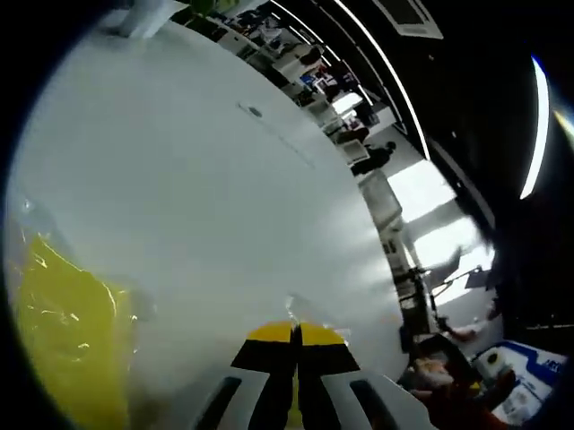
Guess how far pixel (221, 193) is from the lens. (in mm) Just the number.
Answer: 191
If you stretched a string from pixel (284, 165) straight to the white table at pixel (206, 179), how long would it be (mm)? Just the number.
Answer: 198
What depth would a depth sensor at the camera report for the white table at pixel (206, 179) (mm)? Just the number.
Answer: 180
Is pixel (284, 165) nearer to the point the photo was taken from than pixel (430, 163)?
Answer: yes
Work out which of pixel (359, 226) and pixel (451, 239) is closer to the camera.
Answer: pixel (359, 226)
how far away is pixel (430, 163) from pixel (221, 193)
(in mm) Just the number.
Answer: 6142
